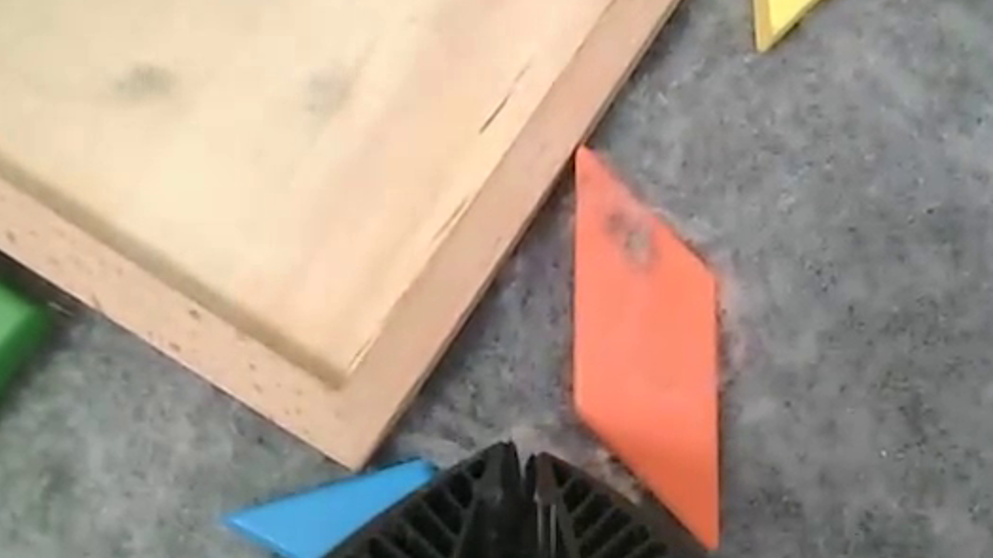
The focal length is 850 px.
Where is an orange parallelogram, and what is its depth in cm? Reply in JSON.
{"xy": [645, 356], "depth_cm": 14.8}
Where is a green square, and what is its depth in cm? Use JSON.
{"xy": [6, 324], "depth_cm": 13.5}
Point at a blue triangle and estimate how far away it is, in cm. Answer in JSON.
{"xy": [305, 526], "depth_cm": 13.8}
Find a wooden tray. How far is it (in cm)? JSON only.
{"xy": [271, 116], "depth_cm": 15.3}
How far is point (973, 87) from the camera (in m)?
0.178
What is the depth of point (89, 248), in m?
0.139
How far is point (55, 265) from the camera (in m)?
0.138
